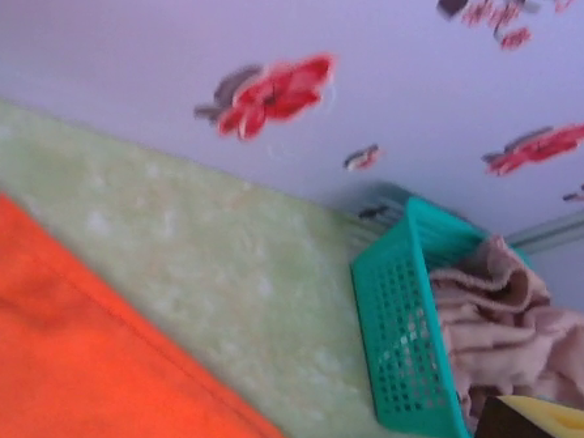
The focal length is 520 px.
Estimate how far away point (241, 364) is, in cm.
44.5
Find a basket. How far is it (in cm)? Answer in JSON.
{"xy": [413, 390], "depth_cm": 50.0}
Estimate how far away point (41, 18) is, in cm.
32.1
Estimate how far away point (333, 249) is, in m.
0.605
